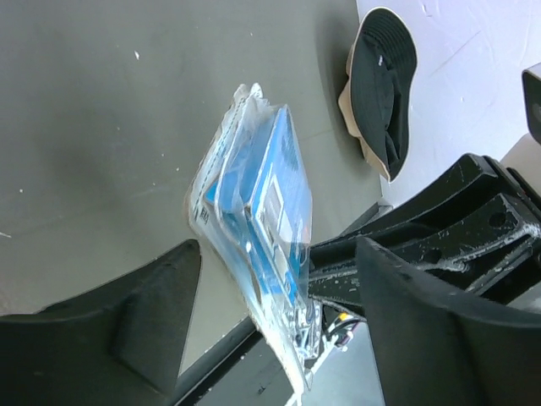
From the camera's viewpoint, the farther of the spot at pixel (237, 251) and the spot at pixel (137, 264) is the spot at pixel (137, 264).
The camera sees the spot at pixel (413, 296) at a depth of 8 centimeters.
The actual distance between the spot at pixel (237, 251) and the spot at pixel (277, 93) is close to 37 centimeters.
